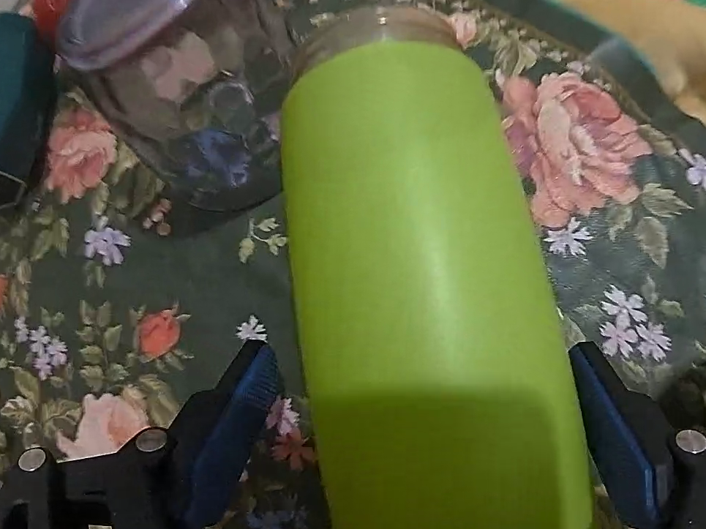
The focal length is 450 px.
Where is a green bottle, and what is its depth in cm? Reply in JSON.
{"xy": [431, 342], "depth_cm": 7.3}
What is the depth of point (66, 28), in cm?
8.6
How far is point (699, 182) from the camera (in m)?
0.141
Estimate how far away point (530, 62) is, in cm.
15.9
